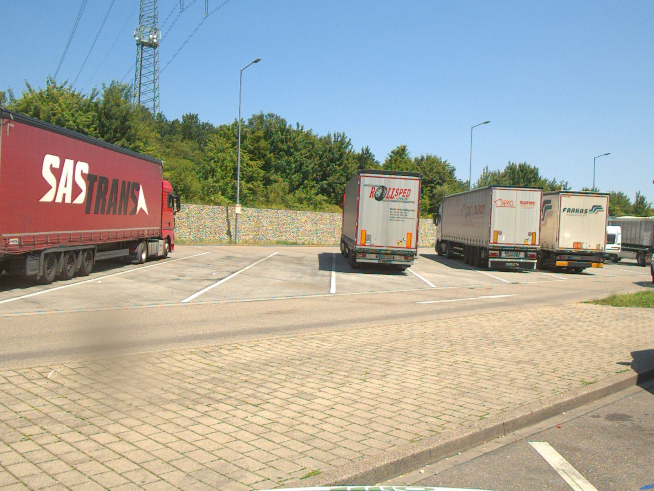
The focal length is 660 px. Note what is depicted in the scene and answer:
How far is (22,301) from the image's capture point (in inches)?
567

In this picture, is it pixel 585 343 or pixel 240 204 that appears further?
pixel 240 204

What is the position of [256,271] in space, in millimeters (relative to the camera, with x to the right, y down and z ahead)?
(-2659, 951, 24971)

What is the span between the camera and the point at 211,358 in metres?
7.60

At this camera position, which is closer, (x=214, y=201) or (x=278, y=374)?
(x=278, y=374)

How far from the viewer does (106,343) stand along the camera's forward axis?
361 inches

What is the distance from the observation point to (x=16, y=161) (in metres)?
15.6

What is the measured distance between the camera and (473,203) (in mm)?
35611

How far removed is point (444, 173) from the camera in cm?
7110

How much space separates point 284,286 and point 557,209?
1811 cm

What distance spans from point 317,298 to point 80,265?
7601 millimetres

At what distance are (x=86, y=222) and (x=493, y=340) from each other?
566 inches

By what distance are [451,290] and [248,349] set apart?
13.1 m

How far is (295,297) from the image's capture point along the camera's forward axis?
1759 cm

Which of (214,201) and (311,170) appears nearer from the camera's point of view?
(214,201)

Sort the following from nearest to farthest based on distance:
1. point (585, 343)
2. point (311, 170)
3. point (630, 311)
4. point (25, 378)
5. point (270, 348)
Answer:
1. point (25, 378)
2. point (270, 348)
3. point (585, 343)
4. point (630, 311)
5. point (311, 170)

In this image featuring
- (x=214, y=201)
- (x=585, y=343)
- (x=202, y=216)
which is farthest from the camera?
(x=214, y=201)

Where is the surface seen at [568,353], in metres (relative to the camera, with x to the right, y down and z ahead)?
(3.15, 1.34, 8.51)

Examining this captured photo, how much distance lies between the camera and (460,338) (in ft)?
31.1

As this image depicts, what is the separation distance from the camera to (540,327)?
10.9m

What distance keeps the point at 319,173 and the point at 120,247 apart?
35.5 m

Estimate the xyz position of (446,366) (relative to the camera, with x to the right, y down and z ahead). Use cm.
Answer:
(136, 131, 749)

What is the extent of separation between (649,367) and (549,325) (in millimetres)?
3349
